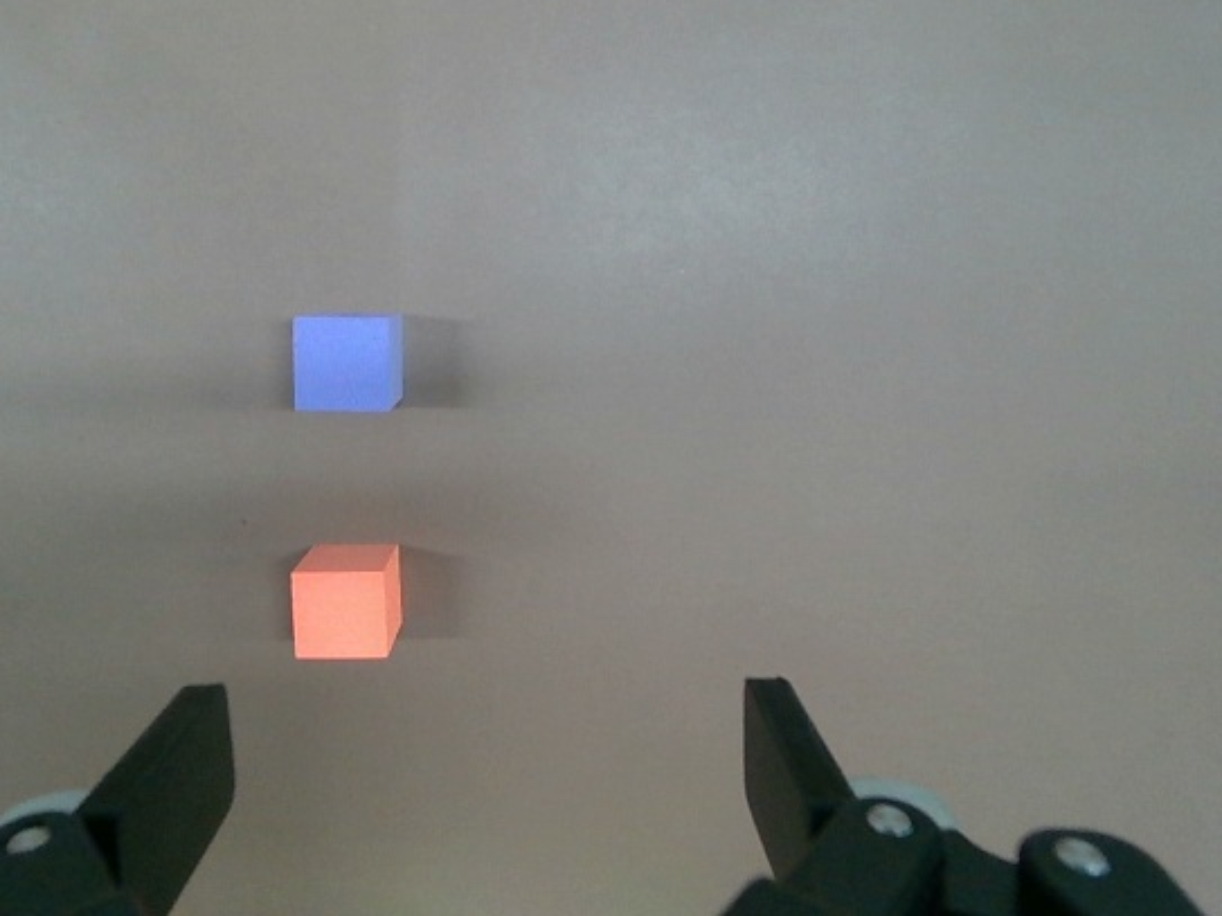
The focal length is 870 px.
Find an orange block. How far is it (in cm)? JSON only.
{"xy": [347, 613], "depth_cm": 57.6}
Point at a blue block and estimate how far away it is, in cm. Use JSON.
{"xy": [347, 354], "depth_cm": 55.1}
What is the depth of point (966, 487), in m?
0.627
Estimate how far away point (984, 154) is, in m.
0.595
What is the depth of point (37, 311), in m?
0.607
